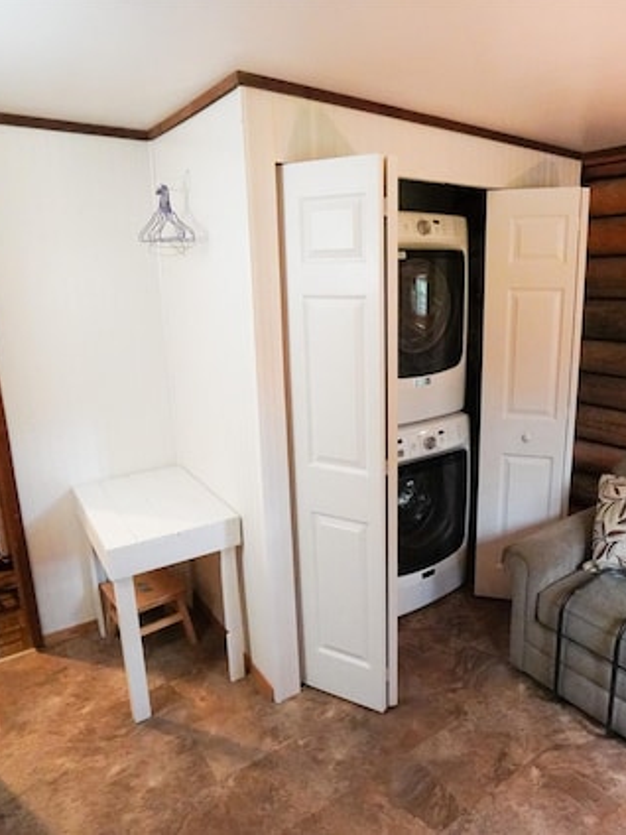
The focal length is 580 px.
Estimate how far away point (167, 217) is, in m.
2.46
